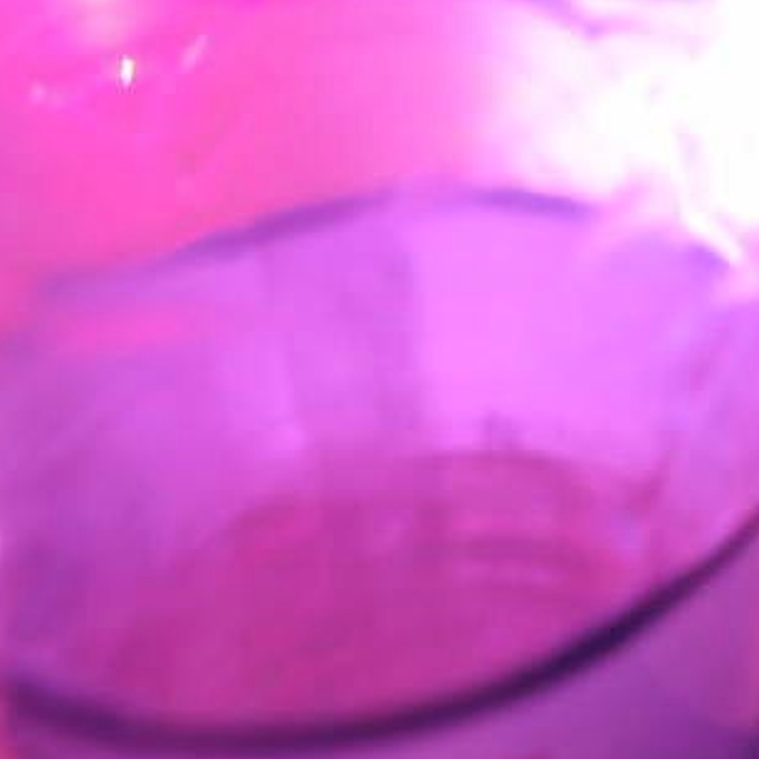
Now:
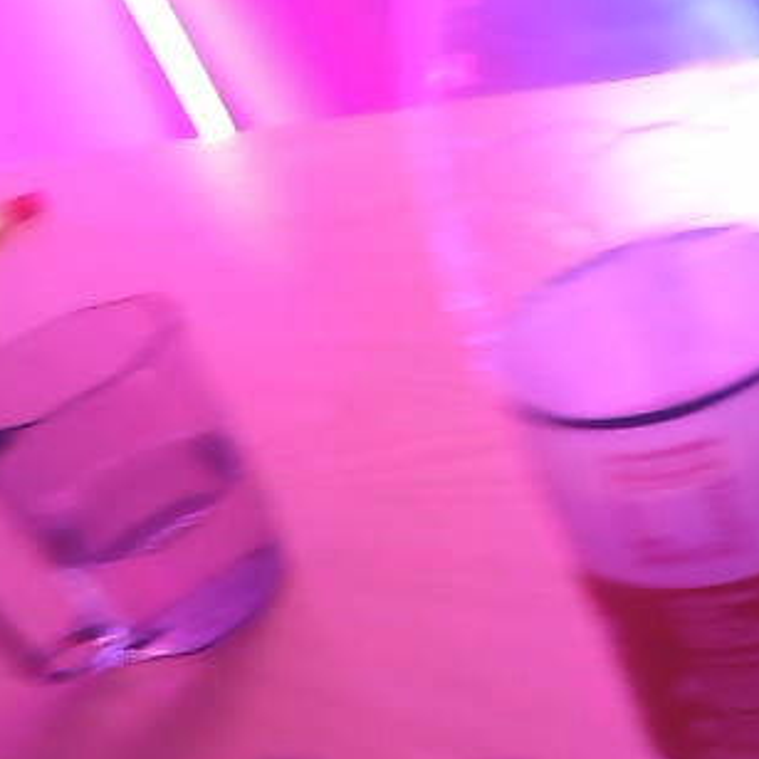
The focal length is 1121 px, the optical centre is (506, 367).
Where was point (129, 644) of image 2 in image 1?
out of view
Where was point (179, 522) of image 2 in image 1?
out of view
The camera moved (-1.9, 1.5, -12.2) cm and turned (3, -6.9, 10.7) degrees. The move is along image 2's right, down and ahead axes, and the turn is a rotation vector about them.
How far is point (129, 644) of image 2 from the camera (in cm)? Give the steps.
In image 1: out of view, so can't triangulate
Depth by eye ≈ 36.6 cm
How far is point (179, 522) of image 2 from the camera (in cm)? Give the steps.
In image 1: out of view, so can't triangulate
Depth by eye ≈ 35.1 cm
